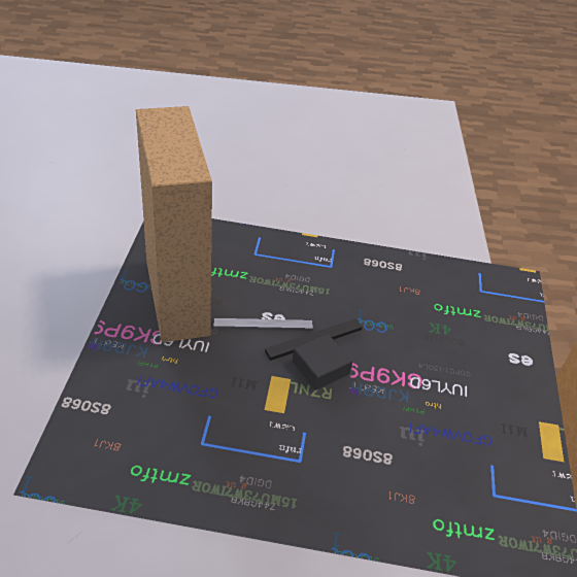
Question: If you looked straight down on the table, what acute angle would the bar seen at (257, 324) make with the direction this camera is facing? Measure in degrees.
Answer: 83

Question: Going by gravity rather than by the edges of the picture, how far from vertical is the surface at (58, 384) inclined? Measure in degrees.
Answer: 89

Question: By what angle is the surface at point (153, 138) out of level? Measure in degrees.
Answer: 0

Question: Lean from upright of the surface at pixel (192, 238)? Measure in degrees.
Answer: 0

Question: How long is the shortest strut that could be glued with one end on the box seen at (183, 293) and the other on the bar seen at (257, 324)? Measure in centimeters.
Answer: 0.5

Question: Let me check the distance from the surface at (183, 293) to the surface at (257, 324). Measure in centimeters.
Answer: 8.4

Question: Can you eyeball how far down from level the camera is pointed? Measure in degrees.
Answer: 44

